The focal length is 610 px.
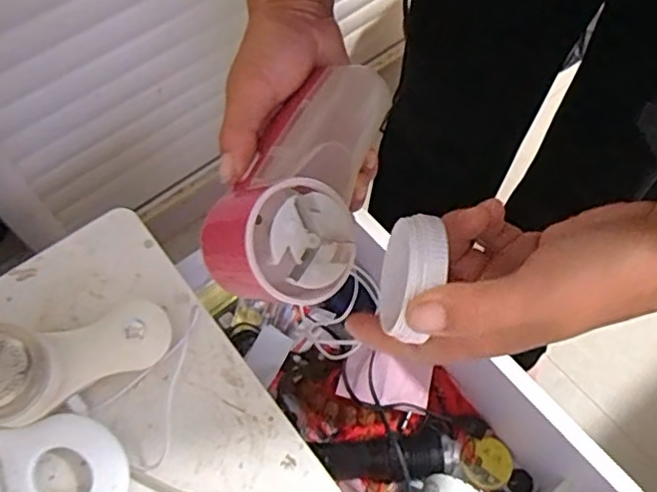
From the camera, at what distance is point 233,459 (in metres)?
0.442

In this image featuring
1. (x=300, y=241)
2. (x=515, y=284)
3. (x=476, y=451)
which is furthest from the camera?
(x=476, y=451)

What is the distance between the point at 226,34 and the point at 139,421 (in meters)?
0.536

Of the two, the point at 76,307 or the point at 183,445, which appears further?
the point at 76,307

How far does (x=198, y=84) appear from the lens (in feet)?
2.728

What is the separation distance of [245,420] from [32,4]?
463 mm

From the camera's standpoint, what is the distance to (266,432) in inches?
17.73

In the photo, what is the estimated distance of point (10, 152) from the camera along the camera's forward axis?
717mm

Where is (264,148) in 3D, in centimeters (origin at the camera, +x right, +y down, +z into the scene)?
(-3.2, -4.9, 30.7)

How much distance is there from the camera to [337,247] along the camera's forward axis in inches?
10.74

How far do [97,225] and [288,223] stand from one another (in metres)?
0.329

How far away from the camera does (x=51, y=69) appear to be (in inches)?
26.48

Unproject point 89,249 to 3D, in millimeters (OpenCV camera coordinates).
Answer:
(-206, 3, 520)

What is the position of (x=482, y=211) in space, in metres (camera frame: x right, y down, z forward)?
(0.072, -0.016, 0.284)

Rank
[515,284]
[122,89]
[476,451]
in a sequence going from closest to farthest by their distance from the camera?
[515,284]
[476,451]
[122,89]

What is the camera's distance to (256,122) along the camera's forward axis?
11.95 inches

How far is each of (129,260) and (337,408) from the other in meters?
0.238

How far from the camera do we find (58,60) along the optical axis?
67.0cm

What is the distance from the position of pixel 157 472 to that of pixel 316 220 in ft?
0.874

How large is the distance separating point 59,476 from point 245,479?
135mm

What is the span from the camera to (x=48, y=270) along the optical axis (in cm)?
50.9

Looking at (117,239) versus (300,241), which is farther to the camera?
(117,239)

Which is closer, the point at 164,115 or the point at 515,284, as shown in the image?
the point at 515,284
